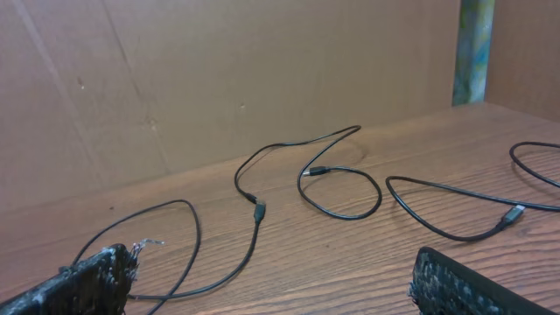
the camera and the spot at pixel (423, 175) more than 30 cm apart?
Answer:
Yep
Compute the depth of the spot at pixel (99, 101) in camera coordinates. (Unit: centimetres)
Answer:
56.0 cm
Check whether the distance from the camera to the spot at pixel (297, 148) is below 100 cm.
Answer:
Yep
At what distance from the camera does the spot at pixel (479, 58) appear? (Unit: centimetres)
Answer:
61.9 cm
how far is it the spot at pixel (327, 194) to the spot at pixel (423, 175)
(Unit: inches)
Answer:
6.0 in
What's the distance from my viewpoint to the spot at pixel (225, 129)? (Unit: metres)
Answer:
0.613 m
